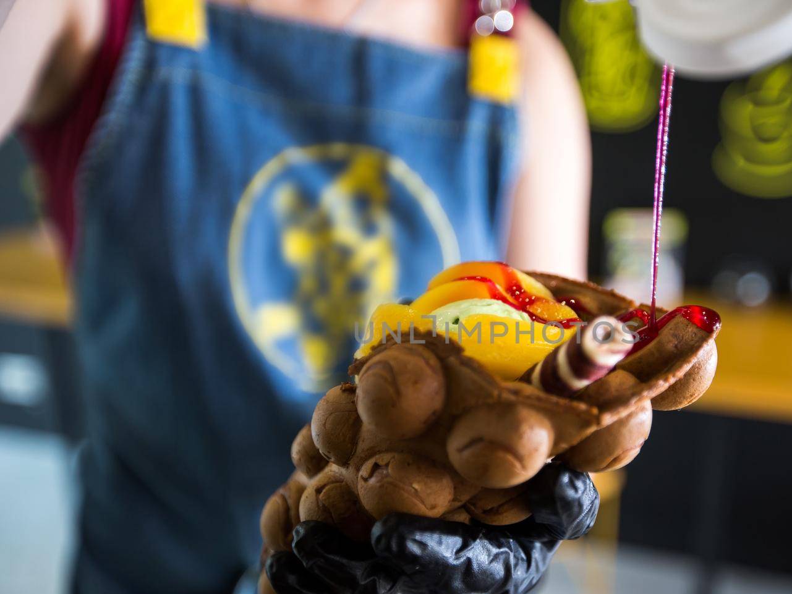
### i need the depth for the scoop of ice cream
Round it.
around 33 cm

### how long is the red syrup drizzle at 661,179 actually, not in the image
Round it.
around 8 cm

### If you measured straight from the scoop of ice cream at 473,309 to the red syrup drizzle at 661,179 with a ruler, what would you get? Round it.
around 7 cm

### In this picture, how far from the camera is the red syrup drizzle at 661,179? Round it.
around 32 cm

